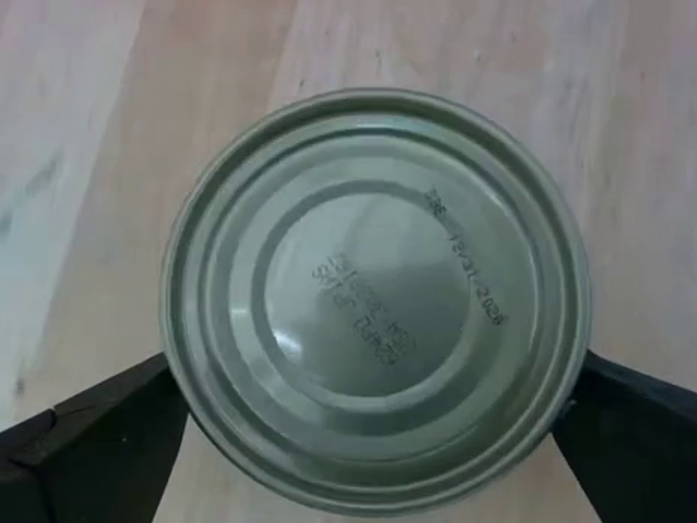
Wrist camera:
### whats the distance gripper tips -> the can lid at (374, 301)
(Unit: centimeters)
2.5

